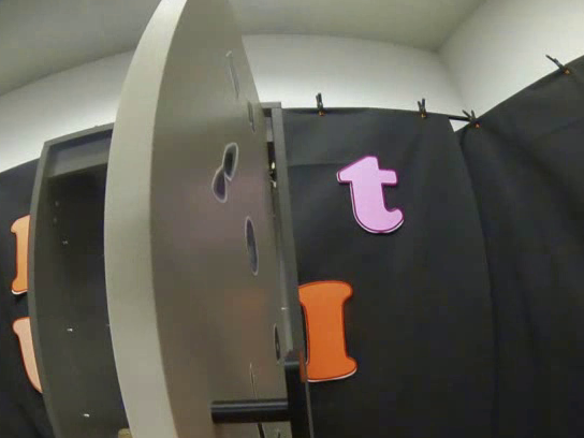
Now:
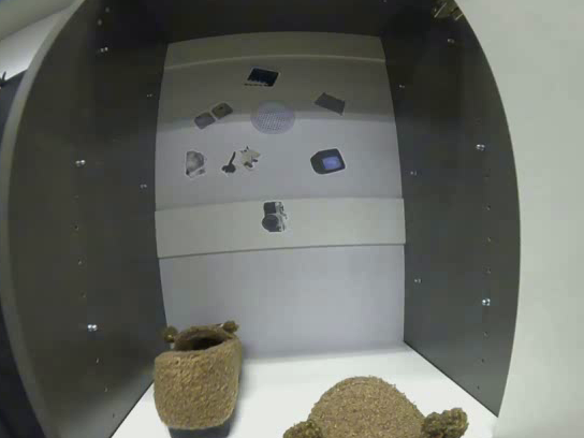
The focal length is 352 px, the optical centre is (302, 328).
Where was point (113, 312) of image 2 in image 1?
[99, 401]
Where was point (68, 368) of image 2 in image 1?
[76, 432]
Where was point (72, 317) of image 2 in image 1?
[77, 406]
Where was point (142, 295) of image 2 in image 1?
[116, 388]
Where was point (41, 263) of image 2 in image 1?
[60, 380]
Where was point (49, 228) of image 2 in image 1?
[62, 361]
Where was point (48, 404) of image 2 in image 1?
out of view
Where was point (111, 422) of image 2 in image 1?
out of view
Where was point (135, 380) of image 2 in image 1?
out of view
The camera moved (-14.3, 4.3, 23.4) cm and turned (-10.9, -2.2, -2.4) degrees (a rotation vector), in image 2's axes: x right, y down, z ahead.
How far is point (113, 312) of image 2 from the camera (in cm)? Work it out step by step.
Same point in image 1: (99, 401)
Lens distortion: too large to triangulate
Estimated depth ≈ 30.8 cm
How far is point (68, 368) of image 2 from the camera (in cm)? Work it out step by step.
Same point in image 1: (76, 432)
Lens distortion: too large to triangulate
Estimated depth ≈ 22.5 cm
